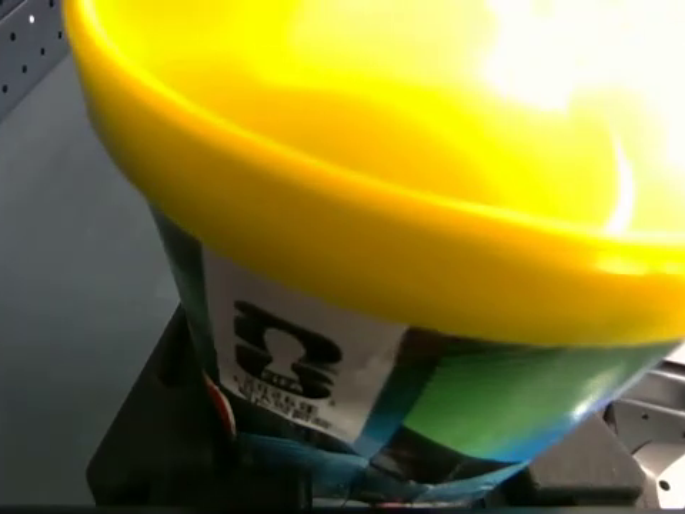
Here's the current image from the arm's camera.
- So how far away from us is the spot at x=96, y=346 in this picture? I need it in millimetres. Tell me briefly.
- 226 millimeters, roughly.
- How far is the spot at x=117, y=380 from where the picture was taken? I need it in millimetres. Tell me briefly.
- It's roughly 217 millimeters from the lens.
- Give me the depth of the spot at x=43, y=463. I need it in millimetres. Tell me briefly.
- I'd say 191 millimeters.
- Camera-to-spot at x=19, y=437 range? I need it in millimetres. Tell me briefly.
- 195 millimeters from the camera.
